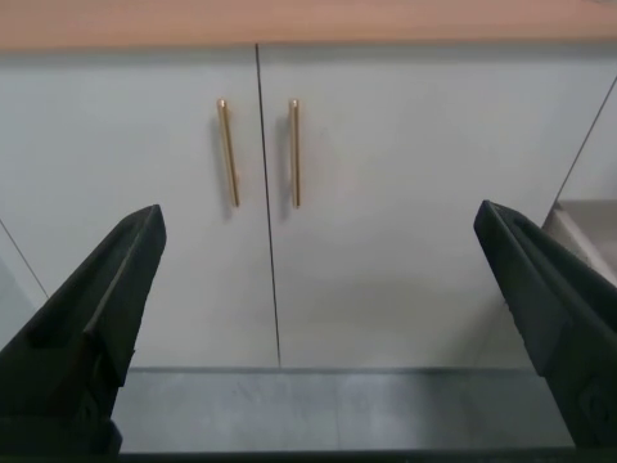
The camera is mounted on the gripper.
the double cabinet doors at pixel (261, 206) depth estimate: 61.0 centimeters.
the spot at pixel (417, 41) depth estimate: 45.3 centimeters.
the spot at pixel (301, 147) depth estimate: 54.4 centimeters.
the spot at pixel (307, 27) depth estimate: 44.0 centimeters.
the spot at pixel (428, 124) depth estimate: 52.8 centimeters.
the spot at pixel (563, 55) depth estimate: 47.4 centimeters.
